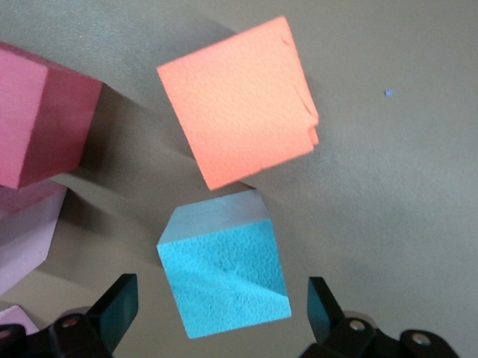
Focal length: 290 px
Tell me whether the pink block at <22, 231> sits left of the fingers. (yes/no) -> Yes.
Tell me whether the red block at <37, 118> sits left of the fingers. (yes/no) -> Yes.
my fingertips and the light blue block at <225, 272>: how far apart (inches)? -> About 0.9 inches.
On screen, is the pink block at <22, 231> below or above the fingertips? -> Above.
